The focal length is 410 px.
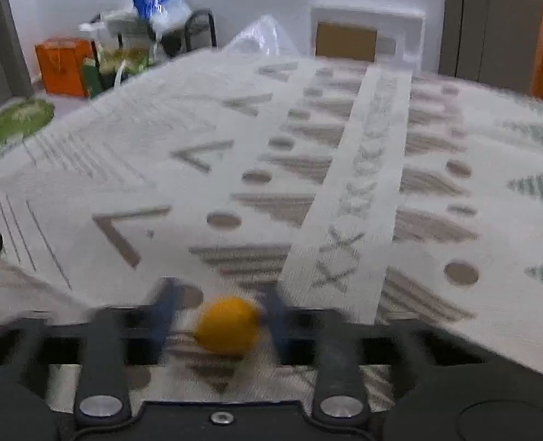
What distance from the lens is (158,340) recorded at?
0.304 feet

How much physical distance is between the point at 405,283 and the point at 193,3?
1846 mm

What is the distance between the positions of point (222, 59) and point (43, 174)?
257 millimetres

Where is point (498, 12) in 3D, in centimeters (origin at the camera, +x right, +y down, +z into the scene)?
(85.7, -72.8, 119.3)

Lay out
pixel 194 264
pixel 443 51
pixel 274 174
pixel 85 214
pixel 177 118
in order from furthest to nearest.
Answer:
pixel 443 51
pixel 177 118
pixel 274 174
pixel 85 214
pixel 194 264

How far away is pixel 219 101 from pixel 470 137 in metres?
0.21

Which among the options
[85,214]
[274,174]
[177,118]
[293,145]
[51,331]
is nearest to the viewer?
[51,331]

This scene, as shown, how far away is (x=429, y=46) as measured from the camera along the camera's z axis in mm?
1396

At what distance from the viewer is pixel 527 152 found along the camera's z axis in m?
0.27

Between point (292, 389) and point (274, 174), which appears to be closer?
point (292, 389)

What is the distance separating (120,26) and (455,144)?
1875 mm

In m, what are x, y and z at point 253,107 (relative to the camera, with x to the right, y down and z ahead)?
(-0.014, -0.094, 0.334)

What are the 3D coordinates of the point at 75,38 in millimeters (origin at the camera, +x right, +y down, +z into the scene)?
(-1138, -1069, 2039)

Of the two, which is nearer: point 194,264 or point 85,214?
point 194,264

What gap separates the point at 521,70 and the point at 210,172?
152.1 cm

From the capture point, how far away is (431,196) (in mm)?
232

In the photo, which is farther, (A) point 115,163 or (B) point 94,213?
(A) point 115,163

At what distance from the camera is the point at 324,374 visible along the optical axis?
0.07 m

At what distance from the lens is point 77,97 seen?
7.115 ft

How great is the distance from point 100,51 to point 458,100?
6.404 feet

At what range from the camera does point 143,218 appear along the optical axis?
0.732 ft

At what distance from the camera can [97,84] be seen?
1.97 meters

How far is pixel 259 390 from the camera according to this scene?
0.501 feet
